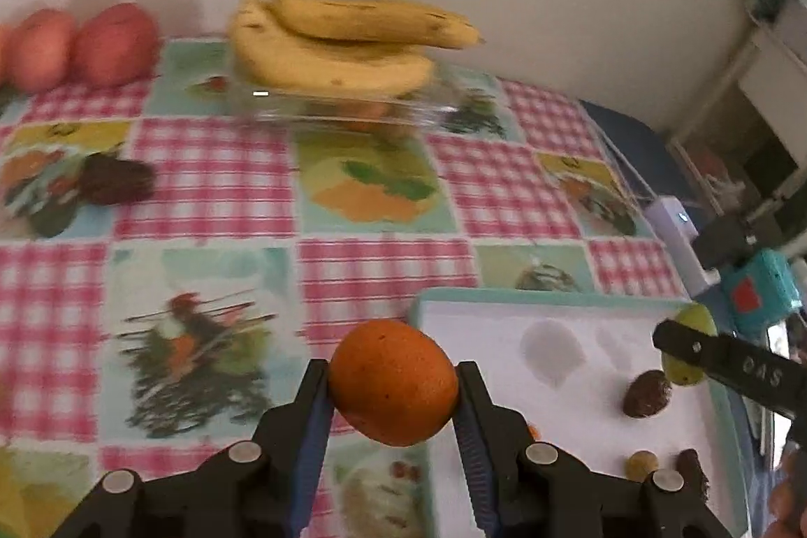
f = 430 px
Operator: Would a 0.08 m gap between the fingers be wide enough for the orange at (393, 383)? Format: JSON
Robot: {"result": true}
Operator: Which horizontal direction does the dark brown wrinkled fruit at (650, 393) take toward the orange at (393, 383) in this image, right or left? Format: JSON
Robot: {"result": "left"}
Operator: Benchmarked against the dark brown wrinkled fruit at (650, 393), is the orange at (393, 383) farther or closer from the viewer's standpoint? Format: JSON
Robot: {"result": "closer"}
